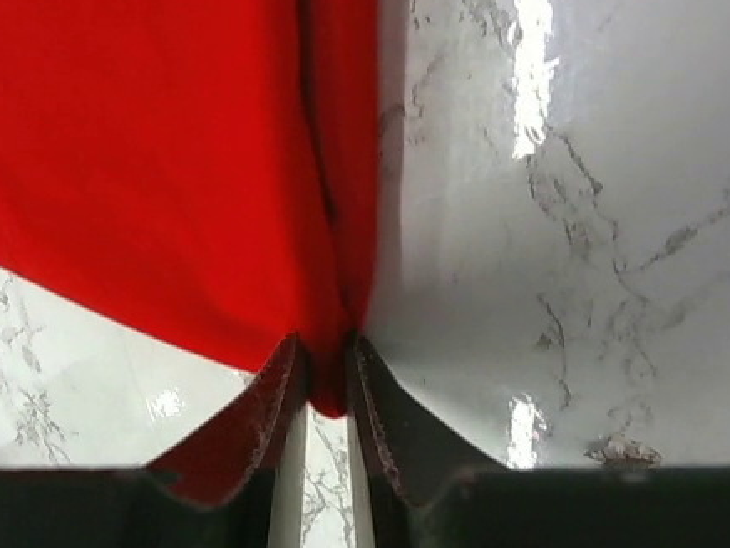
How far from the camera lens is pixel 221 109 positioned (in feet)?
0.431

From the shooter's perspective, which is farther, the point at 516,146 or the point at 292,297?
the point at 292,297

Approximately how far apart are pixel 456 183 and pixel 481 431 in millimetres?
56

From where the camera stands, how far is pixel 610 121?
9.9cm

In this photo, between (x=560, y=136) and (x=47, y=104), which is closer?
(x=560, y=136)

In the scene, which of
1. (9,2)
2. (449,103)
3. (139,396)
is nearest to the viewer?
(449,103)

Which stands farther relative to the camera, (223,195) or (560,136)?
(223,195)

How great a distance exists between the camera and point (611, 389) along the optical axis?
119 mm

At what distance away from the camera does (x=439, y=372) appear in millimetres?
142

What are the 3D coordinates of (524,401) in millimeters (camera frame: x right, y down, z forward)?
(32, 25, 132)

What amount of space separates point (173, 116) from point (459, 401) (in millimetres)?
88

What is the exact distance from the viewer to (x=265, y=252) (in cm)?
14.2

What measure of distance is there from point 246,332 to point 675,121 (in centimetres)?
10.7

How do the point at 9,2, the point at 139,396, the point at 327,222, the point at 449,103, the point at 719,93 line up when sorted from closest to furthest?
the point at 719,93 → the point at 449,103 → the point at 327,222 → the point at 9,2 → the point at 139,396

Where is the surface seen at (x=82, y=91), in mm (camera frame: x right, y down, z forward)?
(-69, -45, 156)

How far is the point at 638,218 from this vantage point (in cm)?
10.3

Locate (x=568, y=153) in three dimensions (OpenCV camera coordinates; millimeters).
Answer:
(32, -19, 104)

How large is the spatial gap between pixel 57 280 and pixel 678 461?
0.174 metres

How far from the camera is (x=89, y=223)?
0.177 meters

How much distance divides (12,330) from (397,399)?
0.230 m

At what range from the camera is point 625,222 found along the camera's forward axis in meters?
0.104

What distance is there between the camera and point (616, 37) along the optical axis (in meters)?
0.093
